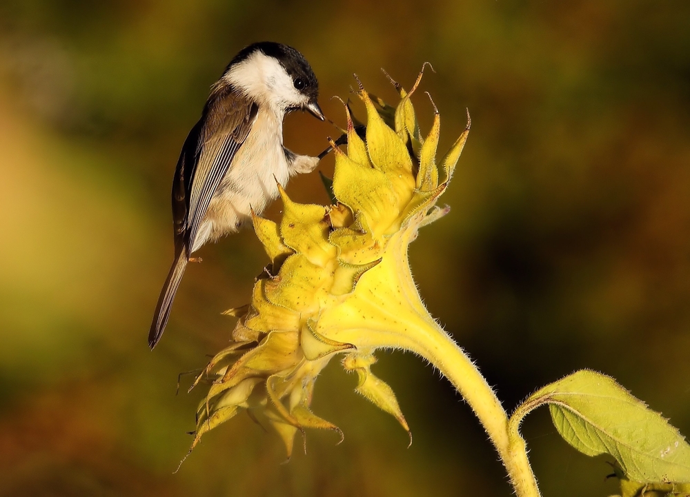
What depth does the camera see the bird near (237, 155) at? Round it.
35 cm
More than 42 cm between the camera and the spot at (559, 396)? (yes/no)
No
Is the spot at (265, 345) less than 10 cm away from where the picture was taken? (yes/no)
No
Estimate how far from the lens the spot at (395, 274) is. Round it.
23 cm
